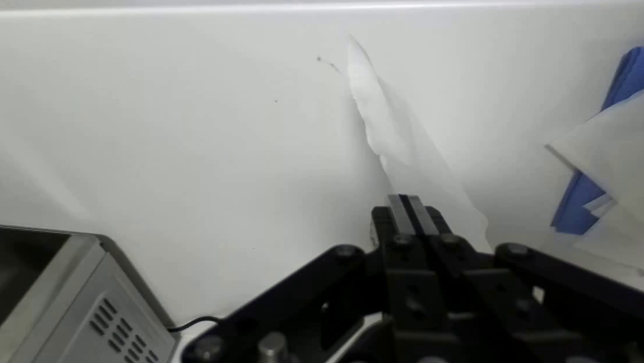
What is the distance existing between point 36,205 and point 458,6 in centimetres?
53.2

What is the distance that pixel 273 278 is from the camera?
531mm

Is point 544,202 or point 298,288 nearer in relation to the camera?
point 298,288

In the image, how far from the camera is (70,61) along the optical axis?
13.30 inches

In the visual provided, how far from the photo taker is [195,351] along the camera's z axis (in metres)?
0.084

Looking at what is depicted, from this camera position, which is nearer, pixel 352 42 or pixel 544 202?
pixel 352 42

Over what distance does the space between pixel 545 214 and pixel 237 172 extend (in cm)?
29.5

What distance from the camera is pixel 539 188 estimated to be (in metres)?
0.346

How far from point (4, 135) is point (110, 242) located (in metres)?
0.183

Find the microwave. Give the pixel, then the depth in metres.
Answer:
(81, 319), 0.473 metres

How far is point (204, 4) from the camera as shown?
28.3cm

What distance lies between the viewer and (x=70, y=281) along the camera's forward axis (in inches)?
18.12

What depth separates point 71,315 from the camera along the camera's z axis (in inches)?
18.07

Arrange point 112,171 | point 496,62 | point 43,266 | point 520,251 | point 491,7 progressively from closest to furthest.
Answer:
point 520,251, point 491,7, point 496,62, point 112,171, point 43,266

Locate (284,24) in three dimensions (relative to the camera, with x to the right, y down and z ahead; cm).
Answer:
(-2.6, -11.2, 28.2)

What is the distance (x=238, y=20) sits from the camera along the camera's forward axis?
28.4 centimetres

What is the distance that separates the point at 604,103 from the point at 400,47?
151 millimetres

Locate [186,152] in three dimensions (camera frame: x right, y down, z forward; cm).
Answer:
(-13.3, -2.8, 39.0)
